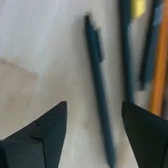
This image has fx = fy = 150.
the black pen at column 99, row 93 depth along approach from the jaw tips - 25 mm
